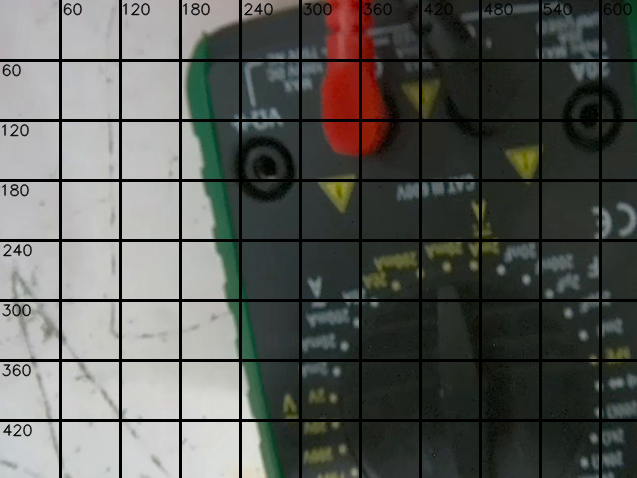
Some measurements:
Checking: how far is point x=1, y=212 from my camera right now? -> approx. 14.2 centimetres
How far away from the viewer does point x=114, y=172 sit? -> approx. 13.3 centimetres
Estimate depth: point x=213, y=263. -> approx. 13.1 centimetres
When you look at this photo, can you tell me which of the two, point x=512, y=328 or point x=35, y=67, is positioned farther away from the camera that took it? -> point x=35, y=67
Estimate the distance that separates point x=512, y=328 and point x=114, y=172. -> approx. 9.1 centimetres
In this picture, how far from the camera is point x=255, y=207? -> approx. 10.0 centimetres
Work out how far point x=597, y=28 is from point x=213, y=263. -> approx. 9.1 centimetres
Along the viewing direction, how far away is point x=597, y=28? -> approx. 8.0 centimetres
